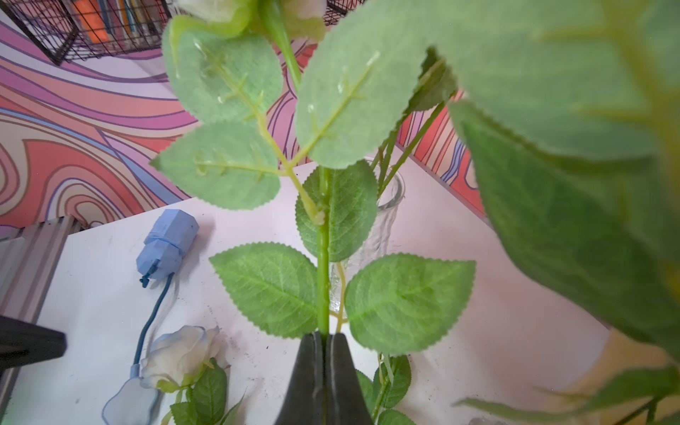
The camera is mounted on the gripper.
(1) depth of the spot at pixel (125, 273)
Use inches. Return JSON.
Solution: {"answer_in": 15}
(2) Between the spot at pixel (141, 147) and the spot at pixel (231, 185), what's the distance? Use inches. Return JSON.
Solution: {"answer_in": 19}
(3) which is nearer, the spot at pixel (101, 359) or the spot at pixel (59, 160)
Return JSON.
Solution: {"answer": "spot at pixel (101, 359)"}
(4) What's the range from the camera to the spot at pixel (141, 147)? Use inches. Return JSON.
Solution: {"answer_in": 18}
